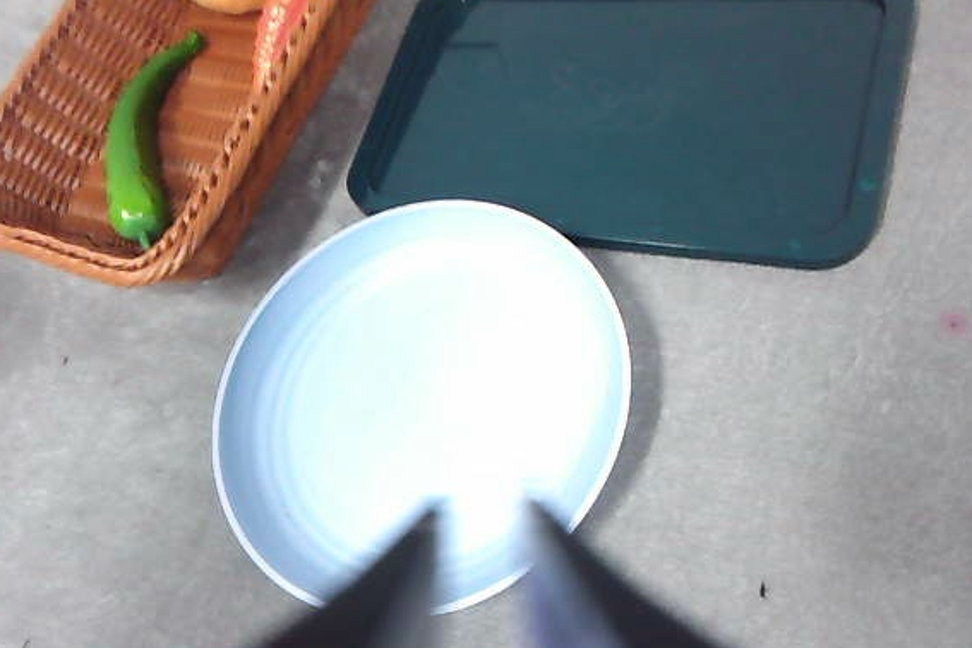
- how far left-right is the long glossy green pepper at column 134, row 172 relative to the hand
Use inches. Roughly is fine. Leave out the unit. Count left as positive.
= 8
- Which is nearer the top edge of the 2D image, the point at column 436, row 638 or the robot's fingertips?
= The robot's fingertips
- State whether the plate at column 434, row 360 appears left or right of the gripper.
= left
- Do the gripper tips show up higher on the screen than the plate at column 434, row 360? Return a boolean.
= False
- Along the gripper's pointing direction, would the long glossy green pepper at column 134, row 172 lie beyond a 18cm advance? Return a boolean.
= True
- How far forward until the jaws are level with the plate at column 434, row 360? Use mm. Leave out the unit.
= 248
